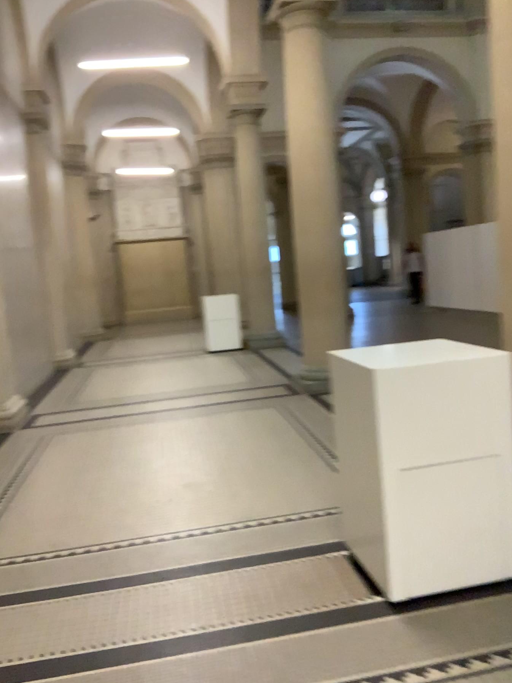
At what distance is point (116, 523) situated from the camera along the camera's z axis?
3.65 m

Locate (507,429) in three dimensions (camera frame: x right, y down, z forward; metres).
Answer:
(1.04, 0.37, 2.55)

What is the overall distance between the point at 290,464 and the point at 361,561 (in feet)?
5.44

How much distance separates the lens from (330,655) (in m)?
2.27

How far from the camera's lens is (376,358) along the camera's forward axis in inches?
102

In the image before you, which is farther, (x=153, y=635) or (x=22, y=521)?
(x=22, y=521)

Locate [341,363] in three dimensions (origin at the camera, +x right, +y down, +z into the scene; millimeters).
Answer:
(381, 100, 2728)

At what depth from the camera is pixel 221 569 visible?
9.77 feet

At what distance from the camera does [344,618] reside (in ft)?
8.14

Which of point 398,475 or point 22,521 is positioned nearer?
point 398,475

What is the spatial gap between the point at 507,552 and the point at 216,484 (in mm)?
2038

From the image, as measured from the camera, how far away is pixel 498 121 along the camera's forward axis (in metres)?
2.74

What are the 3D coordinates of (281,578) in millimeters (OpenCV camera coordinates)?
(119, 1087, 2843)

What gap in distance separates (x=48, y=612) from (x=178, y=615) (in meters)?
0.61

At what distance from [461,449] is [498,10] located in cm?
192

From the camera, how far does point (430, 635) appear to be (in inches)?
91.8

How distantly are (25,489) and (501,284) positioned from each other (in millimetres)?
3415

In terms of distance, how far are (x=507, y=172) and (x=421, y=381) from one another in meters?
1.06

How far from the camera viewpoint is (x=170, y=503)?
3.87m

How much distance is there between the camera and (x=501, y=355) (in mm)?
2515
